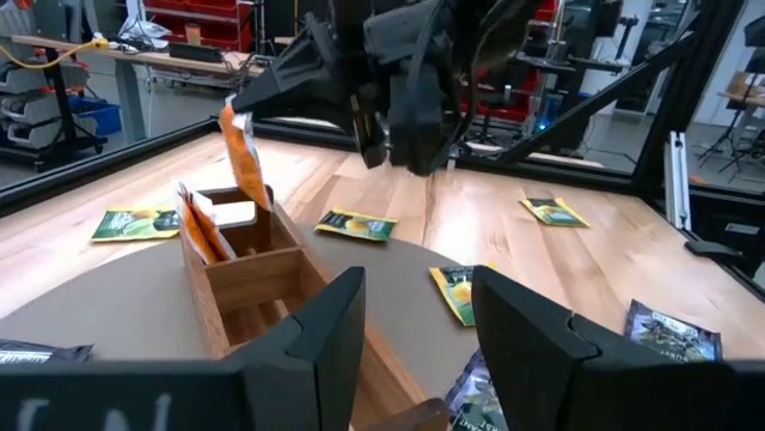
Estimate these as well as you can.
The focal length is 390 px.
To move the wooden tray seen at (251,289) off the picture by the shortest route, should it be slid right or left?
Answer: left
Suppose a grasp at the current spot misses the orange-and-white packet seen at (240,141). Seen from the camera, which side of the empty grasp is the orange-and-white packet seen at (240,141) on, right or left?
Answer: left
